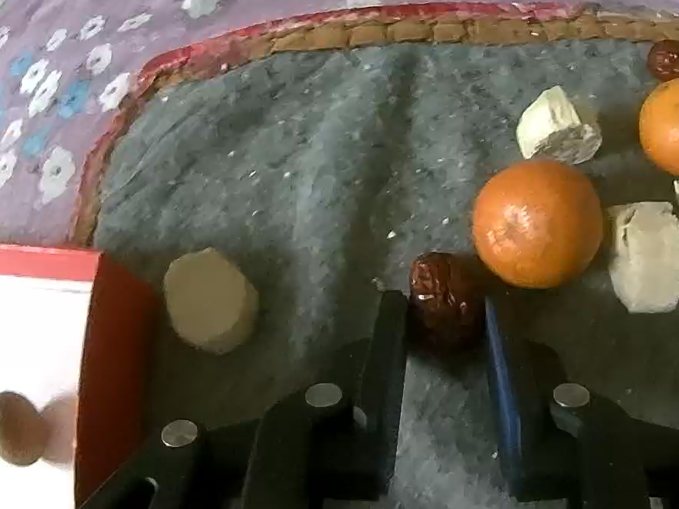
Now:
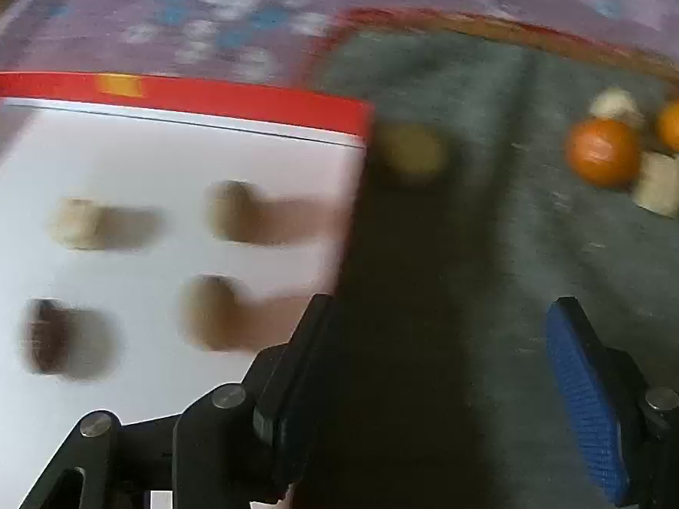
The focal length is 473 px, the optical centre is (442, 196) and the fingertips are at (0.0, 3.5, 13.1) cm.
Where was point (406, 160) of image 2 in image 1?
[189, 319]
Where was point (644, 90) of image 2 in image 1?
[605, 70]
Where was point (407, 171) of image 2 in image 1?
[196, 334]
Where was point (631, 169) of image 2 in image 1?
[587, 244]
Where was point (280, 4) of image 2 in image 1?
[88, 74]
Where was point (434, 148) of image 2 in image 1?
[229, 286]
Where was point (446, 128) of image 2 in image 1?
[261, 233]
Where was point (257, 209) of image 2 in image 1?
[27, 423]
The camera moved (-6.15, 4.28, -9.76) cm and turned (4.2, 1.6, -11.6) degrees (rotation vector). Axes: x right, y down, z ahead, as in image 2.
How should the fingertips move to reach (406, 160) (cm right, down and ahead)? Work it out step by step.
Match in image 1: (189, 319)
Lens distortion: too large to triangulate
Estimated depth ≈ 20.6 cm
Right of the camera = (x − centre x) × depth / focal length = (406 − 442) × 20.6 / 473 = -1.6 cm
Down from the camera = (y − centre y) × depth / focal length = (160 − 196) × 20.6 / 473 = -1.6 cm
From the fingertips = (right, down, depth) − fingertips = (-1.6, -1.6, 20.6) − (0.0, 3.5, 13.1) = (-1.6, -5.1, 7.5) cm
Would closing now pinch that exact spot? no
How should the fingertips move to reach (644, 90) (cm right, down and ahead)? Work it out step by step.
Match in image 1: (605, 70)
Lens distortion: too large to triangulate
Estimated depth ≈ 27.4 cm
Right of the camera ≈ 12.7 cm
Down from the camera ≈ -6.6 cm
From the fingertips = (right, down, depth) − fingertips = (12.7, -6.6, 27.4) − (0.0, 3.5, 13.1) = (12.7, -10.1, 14.3) cm
Would closing now pinch that exact spot? no
